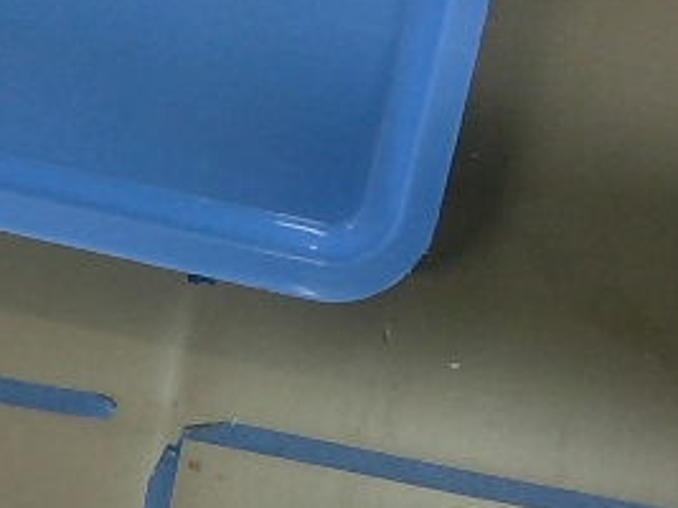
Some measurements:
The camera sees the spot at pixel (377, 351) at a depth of 459mm.
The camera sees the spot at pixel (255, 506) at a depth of 467mm.
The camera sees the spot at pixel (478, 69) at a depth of 442mm.
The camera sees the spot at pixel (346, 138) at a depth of 444mm.
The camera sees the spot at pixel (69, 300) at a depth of 453mm.
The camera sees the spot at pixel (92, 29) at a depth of 436mm.
